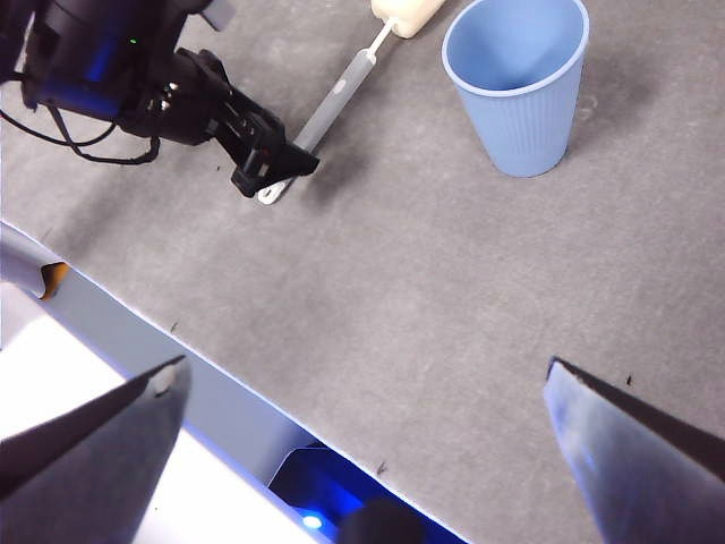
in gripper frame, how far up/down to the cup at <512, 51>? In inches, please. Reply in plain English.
The gripper's vertical error to the cup at <512, 51>, expressed in its own frame, is 3.3 in up.
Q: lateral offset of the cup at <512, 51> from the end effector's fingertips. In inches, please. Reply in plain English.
Taken left-right from the claw, the cup at <512, 51> is located 3.5 in to the right.
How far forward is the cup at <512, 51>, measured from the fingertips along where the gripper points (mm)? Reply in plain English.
Along the tool axis, the cup at <512, 51> sits beyond the tool tip by 238 mm.
